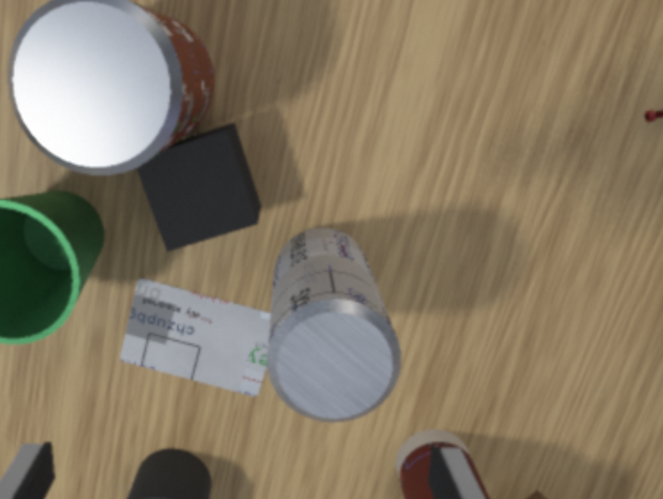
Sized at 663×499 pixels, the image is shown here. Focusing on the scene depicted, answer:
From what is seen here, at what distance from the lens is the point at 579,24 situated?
0.381 m

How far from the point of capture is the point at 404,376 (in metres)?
0.424

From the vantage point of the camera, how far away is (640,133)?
39.6cm

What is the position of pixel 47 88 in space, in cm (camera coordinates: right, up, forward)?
(-10.5, 5.9, 25.5)

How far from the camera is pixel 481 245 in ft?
1.333

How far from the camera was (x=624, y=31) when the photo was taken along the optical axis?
15.07 inches

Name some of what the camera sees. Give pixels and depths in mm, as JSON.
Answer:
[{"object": "cup", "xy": [16, 263], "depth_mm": 371}, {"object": "cube", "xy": [201, 188], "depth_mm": 341}, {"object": "card", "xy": [197, 337], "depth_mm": 410}, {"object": "can", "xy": [329, 329], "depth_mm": 271}]

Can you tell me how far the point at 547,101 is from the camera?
15.31 inches

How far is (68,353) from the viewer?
409 millimetres

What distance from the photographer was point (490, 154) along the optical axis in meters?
0.394
